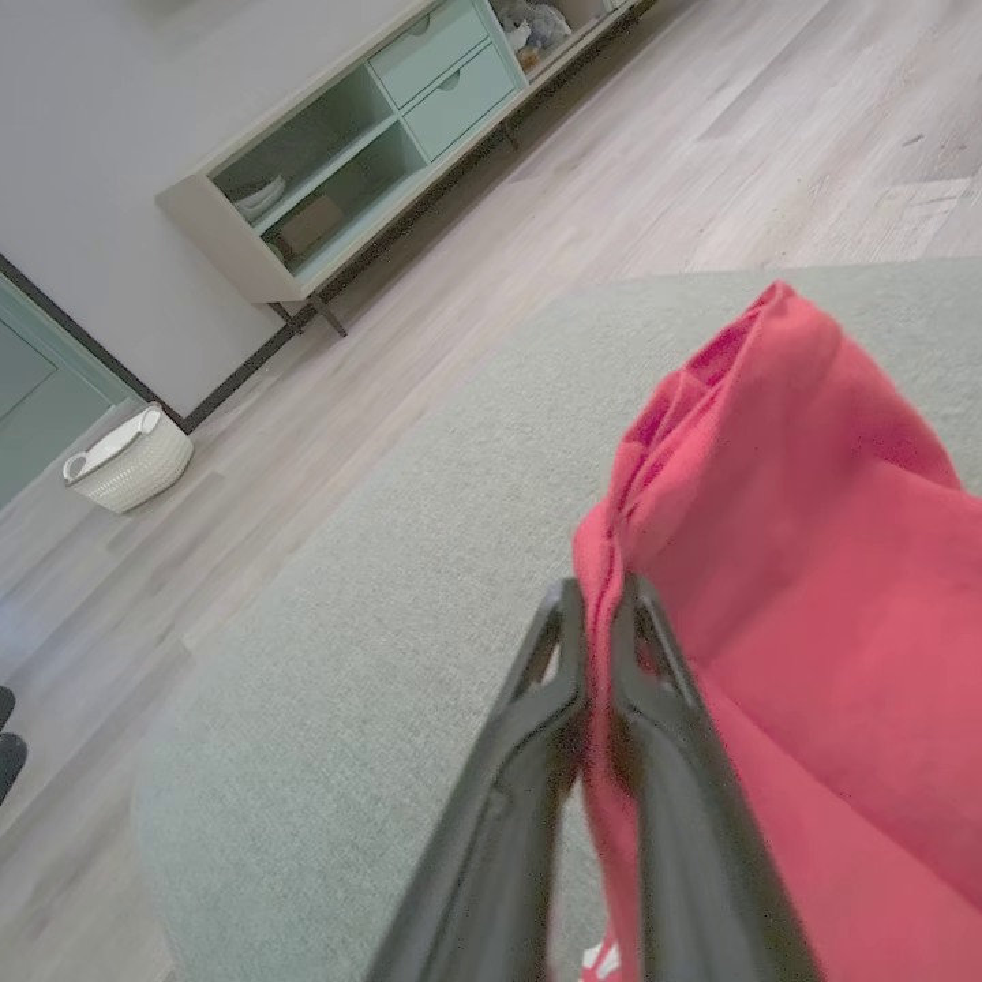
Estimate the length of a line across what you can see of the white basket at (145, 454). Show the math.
Physical size ~ 30.8 cm
Opposite edges: (83, 495), (181, 431)
Size in the image = sqrt((181 - 83)**2 + (495 - 431)**2) = 117 px
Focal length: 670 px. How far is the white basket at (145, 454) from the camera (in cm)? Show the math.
Distance from the camera = focal length * physical size / size in the image = 670 * 30.8 / 117 = 176.4 cm
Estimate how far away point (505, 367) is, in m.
0.485
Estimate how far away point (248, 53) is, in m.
1.812
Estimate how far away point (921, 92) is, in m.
1.236
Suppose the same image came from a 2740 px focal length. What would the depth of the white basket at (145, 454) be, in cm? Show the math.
Distance from the camera = focal length * physical size / size in the image = 2740 * 30.8 / 117 = 721.3 cm
